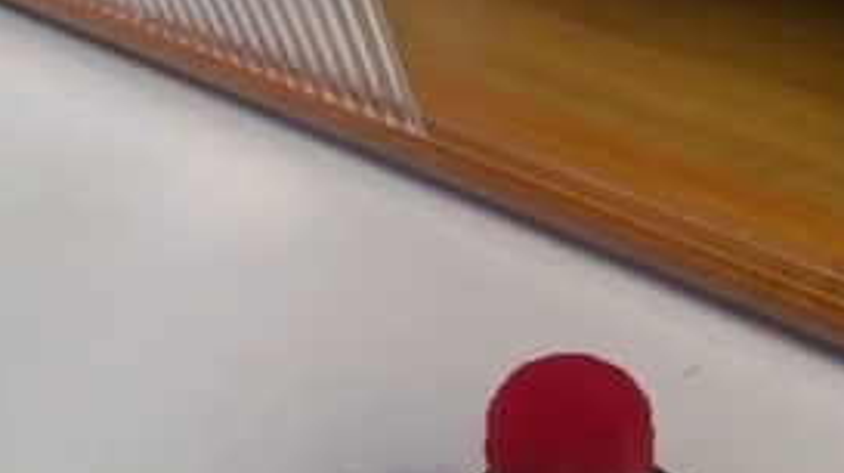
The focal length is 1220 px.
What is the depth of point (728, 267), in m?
0.255
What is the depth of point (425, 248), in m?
0.299
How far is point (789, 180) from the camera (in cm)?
26.2
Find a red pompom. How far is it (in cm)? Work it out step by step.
Pixel: (570, 431)
Opposite edges: (486, 437), (653, 437)
Size in the image = 653 - 486 = 167 px
Actual size ~ 1.3 cm
Depth = focal length * actual size / size in the image = 1220 * 1.3 / 167 = 9.5 cm
